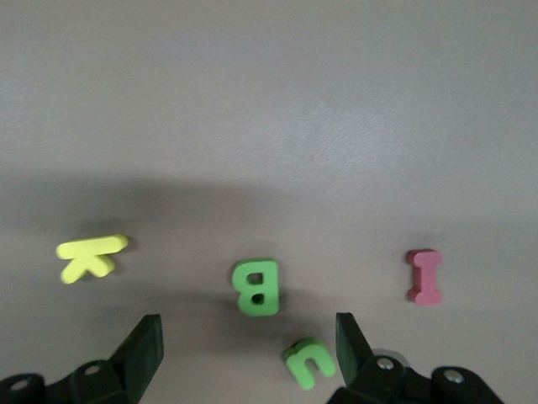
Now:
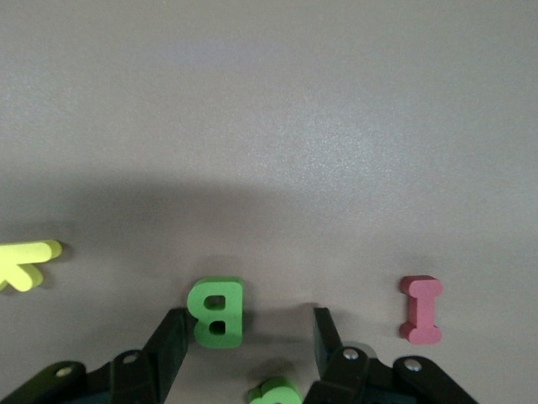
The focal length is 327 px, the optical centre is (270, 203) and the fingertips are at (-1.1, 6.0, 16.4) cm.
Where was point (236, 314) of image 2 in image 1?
[273, 288]
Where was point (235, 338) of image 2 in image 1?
[273, 307]
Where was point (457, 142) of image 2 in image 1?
[450, 135]
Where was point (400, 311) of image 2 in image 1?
[407, 279]
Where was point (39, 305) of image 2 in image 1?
[113, 288]
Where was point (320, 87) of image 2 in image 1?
[332, 93]
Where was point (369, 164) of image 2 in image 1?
[376, 158]
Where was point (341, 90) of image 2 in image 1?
[351, 97]
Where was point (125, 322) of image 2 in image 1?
[182, 298]
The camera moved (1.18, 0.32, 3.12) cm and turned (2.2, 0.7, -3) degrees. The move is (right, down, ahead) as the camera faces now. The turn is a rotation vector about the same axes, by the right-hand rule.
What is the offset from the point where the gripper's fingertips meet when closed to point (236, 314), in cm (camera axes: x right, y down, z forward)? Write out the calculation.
Same point in image 1: (273, 288)
Lens distortion: small
Corrected for the turn = (273, 288) rotated by (-2.2, -0.7, 3) degrees = (264, 301)
Parallax in x = 264 - 236 = 28 px
Pixels from centre = 264 - 270 = -6 px
Depth = (focal length * move right - pixels from centre * move ahead) / parallax = (327 * 1.18 - (-6) * 3.12) / 28 = (385.86 - (-18.72)) / 28 = 404.58 / 28 = 14.4 cm
Right of the camera = (x - centre x) * depth / focal length = (236 - 270) * 14.4 / 327 = -1.5 cm
Down from the camera = (y - centre y) * depth / focal length = (314 - 203) * 14.4 / 327 = 4.9 cm
From the fingertips = (right, down, depth) - fingertips = (-1.5, 4.9, 14.4) - (-1.1, 6.0, 16.4) = (-0.4, -1.1, -2.0) cm
Would closing now pinch that exact spot? maybe
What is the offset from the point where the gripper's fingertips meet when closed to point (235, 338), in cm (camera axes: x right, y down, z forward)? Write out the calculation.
Same point in image 1: (273, 307)
Lens distortion: small
Corrected for the turn = (273, 307) rotated by (-2.2, -0.7, 3) degrees = (263, 321)
Parallax in x = 263 - 235 = 28 px
Pixels from centre = 263 - 270 = -7 px
Depth = (focal length * move right - pixels from centre * move ahead) / parallax = (327 * 1.18 - (-7) * 3.12) / 28 = (385.86 - (-21.84)) / 28 = 407.7 / 28 = 14.6 cm
Right of the camera = (x - centre x) * depth / focal length = (235 - 270) * 14.6 / 327 = -1.6 cm
Down from the camera = (y - centre y) * depth / focal length = (338 - 203) * 14.6 / 327 = 6.0 cm
From the fingertips = (right, down, depth) - fingertips = (-1.6, 6.0, 14.6) - (-1.1, 6.0, 16.4) = (-0.5, 0.0, -1.8) cm
Would closing now pinch that exact spot? yes
